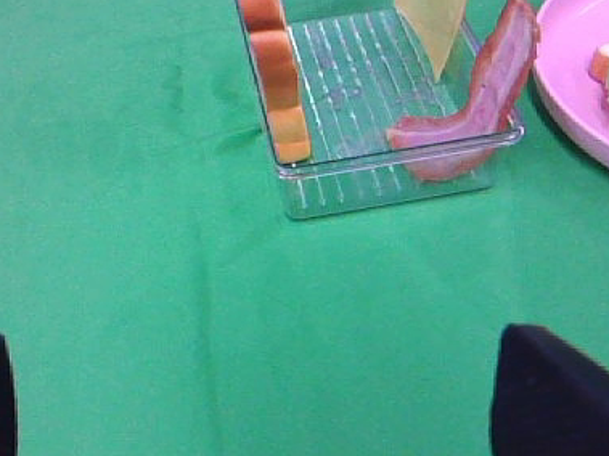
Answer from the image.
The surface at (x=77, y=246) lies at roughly 44.1 cm from the camera.
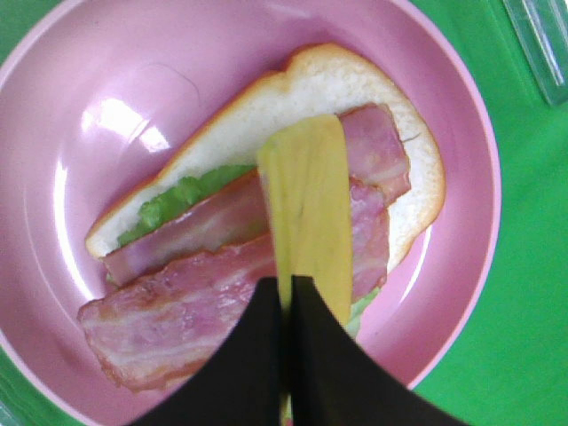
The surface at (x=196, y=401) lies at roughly 6.5 cm from the camera.
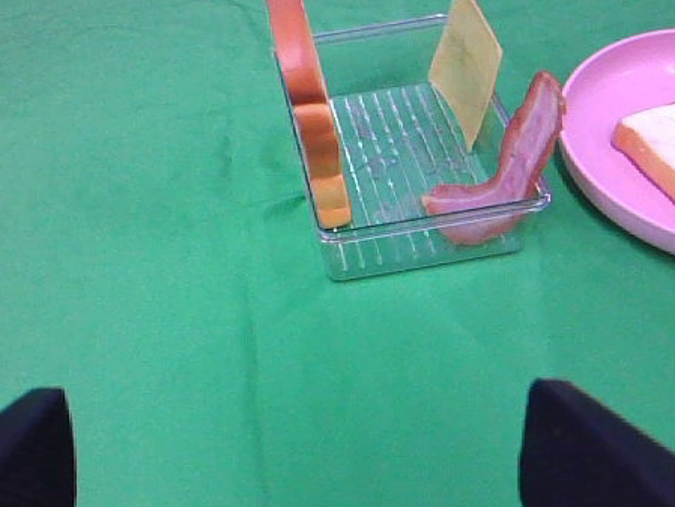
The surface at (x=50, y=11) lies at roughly 64.7 cm from the camera.
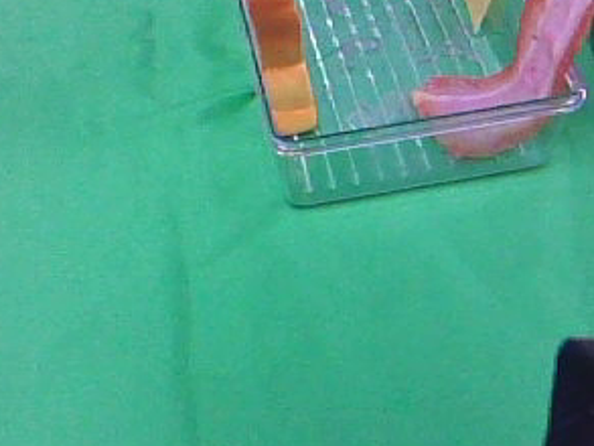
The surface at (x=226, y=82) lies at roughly 49.8 cm from the camera.
